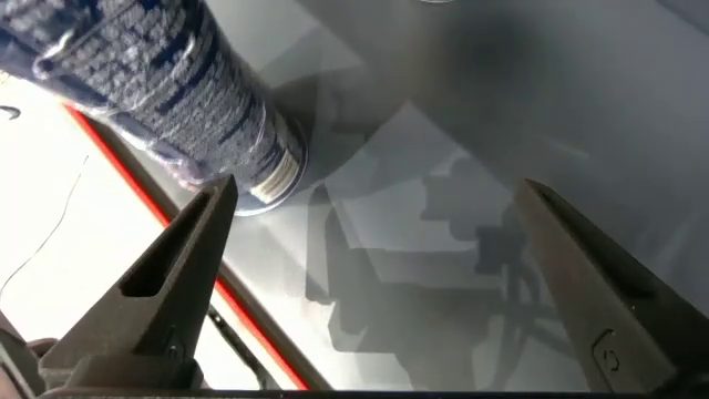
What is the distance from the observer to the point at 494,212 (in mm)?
213

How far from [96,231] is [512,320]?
9.84 inches

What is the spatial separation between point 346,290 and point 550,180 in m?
0.14

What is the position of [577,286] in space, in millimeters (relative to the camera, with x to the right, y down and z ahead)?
(56, 22, 90)

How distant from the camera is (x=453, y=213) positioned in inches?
8.41

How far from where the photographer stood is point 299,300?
20.4 cm

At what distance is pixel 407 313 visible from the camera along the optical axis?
0.20 m

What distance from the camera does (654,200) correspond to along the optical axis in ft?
0.69

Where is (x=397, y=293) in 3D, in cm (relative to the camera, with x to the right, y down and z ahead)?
(2.5, 5.3, 20.3)

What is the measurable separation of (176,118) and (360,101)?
139 millimetres

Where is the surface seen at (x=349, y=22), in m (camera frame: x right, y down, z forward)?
(-0.002, -0.122, 0.250)

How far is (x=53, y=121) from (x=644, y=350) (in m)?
0.32

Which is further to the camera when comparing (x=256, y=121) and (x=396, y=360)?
(x=396, y=360)

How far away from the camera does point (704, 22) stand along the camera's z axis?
0.23 m

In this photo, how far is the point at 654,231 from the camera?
0.677 ft

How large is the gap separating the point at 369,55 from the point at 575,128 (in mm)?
139

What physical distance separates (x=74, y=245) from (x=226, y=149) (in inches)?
5.90

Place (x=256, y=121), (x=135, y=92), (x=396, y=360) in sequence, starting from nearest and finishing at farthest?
1. (x=135, y=92)
2. (x=256, y=121)
3. (x=396, y=360)

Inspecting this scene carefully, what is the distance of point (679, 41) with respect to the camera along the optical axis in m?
0.23

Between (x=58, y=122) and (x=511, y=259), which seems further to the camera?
(x=58, y=122)

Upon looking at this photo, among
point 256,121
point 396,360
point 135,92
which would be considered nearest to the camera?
point 135,92

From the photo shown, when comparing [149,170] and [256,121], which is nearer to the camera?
[256,121]

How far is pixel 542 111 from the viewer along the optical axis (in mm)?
228
